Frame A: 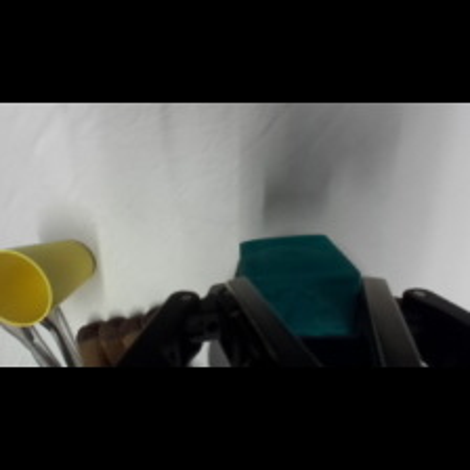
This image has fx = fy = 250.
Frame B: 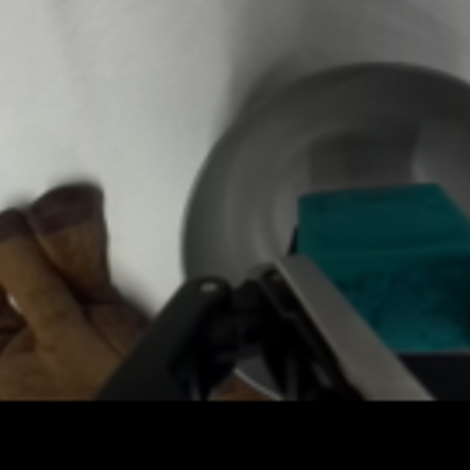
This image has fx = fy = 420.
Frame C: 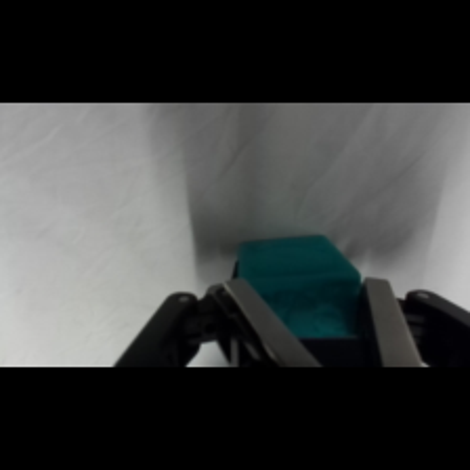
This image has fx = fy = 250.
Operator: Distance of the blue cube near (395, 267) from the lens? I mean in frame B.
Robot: 11.2 cm.
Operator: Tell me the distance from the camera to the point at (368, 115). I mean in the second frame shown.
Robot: 20.1 cm.
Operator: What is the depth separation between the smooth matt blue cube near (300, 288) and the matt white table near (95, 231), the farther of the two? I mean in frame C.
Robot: 4.4 cm.
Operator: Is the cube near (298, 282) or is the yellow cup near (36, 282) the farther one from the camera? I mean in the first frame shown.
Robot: The yellow cup.
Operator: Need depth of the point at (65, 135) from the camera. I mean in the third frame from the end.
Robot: 28.0 cm.
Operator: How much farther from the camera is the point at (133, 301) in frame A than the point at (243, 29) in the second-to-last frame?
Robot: 10.8 cm.
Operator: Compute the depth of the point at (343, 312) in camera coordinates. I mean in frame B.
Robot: 9.0 cm.
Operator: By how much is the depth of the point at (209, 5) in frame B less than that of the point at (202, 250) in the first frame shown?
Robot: 8.6 cm.
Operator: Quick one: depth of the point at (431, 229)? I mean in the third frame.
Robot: 14.9 cm.
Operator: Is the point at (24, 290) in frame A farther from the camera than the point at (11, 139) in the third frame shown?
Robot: Yes.
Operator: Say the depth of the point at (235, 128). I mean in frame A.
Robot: 26.0 cm.
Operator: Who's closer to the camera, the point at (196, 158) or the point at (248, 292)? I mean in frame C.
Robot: The point at (248, 292).
